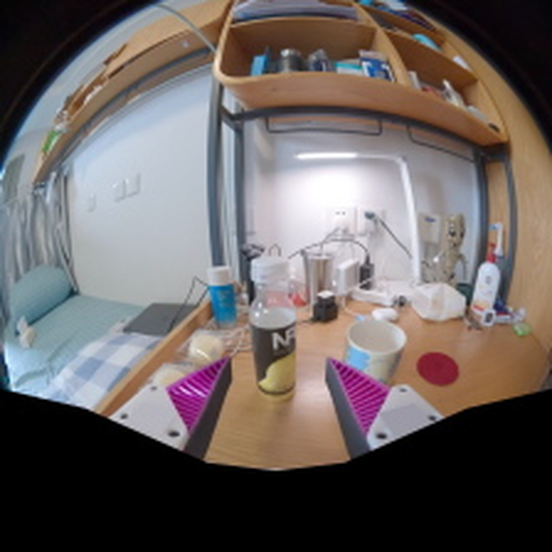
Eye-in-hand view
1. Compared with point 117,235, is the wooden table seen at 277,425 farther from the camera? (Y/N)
N
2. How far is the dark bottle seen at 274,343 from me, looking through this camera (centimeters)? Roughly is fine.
Somewhere near 26 centimeters.
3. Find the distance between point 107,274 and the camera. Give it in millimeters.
Approximately 907 millimeters.
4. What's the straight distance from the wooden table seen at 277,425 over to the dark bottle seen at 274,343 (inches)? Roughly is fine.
~5 inches
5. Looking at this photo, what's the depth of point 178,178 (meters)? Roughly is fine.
That's 0.74 meters.
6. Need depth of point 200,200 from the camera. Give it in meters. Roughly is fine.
It's 0.75 meters away.
